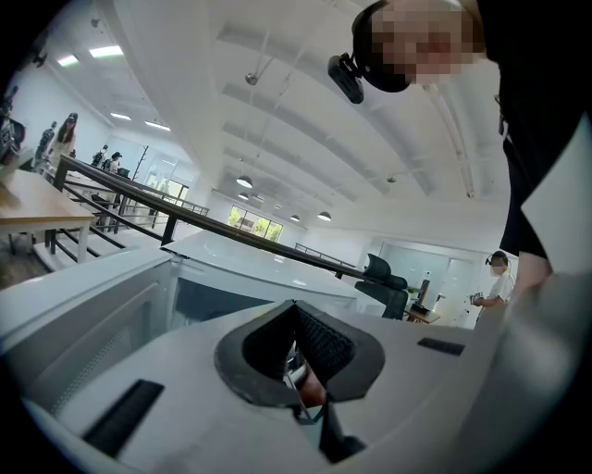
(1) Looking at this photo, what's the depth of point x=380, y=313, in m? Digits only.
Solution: 0.263
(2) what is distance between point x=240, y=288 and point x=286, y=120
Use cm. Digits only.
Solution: 373.8
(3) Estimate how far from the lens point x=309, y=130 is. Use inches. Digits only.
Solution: 114.7
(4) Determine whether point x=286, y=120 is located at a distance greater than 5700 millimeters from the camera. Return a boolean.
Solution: False
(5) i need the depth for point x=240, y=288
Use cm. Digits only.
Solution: 17.2
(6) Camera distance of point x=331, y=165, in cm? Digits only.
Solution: 387.2
